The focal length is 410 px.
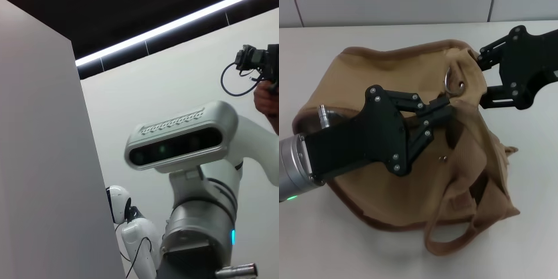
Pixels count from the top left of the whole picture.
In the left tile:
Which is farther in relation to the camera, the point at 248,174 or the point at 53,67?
the point at 248,174

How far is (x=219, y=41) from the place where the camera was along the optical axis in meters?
2.821

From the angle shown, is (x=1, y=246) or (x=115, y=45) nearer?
(x=1, y=246)

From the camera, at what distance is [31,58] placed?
117.4 centimetres

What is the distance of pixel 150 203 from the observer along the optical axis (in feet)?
9.031

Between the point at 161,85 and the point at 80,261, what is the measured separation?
6.732 ft

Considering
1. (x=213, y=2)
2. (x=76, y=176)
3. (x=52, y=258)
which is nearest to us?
(x=52, y=258)

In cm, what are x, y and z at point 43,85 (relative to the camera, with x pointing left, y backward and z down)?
(27.2, -116.8, -15.3)

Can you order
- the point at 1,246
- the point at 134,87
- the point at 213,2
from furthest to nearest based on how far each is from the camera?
the point at 213,2 → the point at 134,87 → the point at 1,246

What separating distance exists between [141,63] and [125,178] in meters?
0.870

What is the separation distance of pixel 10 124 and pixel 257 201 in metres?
1.919

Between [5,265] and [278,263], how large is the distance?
202.2 centimetres

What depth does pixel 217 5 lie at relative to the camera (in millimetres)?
4104

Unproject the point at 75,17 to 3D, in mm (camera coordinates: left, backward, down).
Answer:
(687, -4402, -1306)

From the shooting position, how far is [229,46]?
278.5cm

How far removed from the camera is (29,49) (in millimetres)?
1183

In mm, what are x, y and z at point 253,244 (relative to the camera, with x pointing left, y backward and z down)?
(-692, -2485, 641)

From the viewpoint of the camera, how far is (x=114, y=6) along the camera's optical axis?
14.057 feet

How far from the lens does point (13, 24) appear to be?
116.7cm

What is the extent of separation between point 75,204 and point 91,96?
216.3 centimetres

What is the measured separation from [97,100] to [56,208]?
85.84 inches

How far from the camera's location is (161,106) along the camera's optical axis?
2.875m

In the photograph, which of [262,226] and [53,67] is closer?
[53,67]
